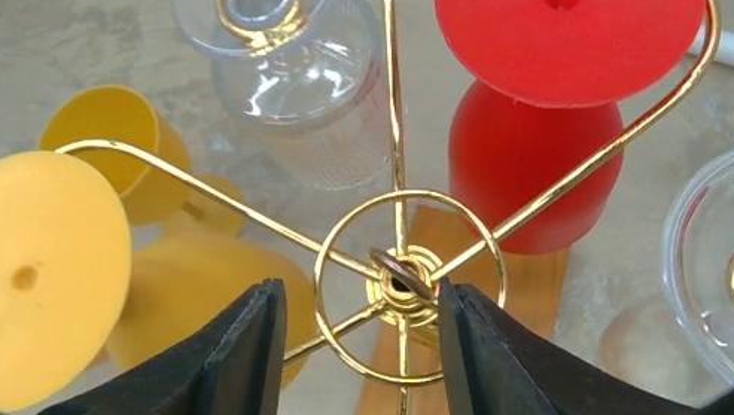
Prompt: How much distance separates the camera from the point at (72,316)? In inches, please. Tell me briefly.
Response: Around 7.1 inches.

Prompt: closer to camera: the point at (51,145) or the point at (113,316)? Tell me briefly.
Response: The point at (113,316), by the look of it.

Prompt: Estimate the distance between the camera and the point at (240,356). In inches, please. Tell me briefly.
Response: Around 3.8 inches.

Prompt: Estimate depth: the point at (480,313). In inches, please. Answer in a sentence.
Response: The point at (480,313) sits about 4.5 inches away.

